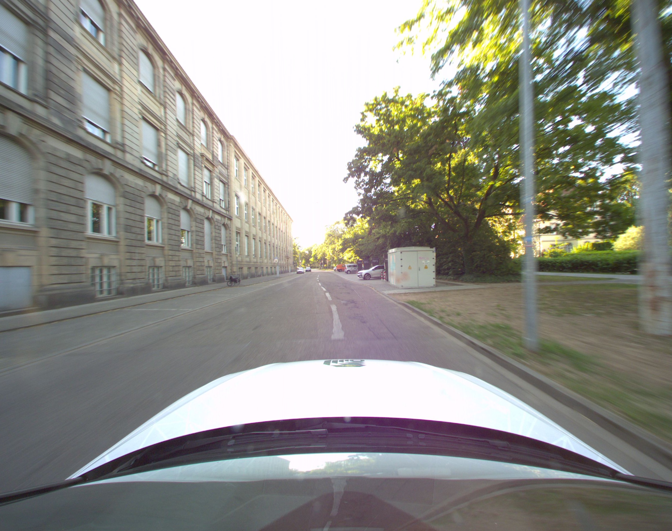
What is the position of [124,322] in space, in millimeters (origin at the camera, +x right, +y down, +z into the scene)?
(-6495, 1737, 7561)

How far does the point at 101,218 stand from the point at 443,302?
1598 cm

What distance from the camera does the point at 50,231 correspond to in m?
9.40

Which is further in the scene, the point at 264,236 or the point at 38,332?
the point at 264,236

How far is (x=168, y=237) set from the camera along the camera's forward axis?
1641 cm

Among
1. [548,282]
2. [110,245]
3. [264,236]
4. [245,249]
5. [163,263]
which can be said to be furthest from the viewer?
[264,236]

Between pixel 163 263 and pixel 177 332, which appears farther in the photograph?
pixel 163 263

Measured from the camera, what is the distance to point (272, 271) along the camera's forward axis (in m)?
47.0

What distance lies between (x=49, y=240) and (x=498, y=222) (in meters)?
28.3

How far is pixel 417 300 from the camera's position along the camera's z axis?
9.43 meters

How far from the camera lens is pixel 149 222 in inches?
669

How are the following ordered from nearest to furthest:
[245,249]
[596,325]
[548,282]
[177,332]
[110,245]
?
[596,325]
[177,332]
[110,245]
[548,282]
[245,249]

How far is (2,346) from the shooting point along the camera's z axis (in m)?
5.20

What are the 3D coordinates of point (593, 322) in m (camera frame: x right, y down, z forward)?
(5.12, 1.18, 5.08)

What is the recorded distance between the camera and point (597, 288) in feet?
28.5

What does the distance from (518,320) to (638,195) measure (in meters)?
3.06

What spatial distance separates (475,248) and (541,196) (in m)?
5.78

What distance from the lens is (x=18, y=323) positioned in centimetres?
698

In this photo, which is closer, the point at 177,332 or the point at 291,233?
the point at 177,332

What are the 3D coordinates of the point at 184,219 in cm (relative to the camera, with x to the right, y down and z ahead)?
(-1178, -333, 1895)

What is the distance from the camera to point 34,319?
7.51 m

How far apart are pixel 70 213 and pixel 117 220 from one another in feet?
8.45

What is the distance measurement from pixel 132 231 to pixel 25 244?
4641 mm
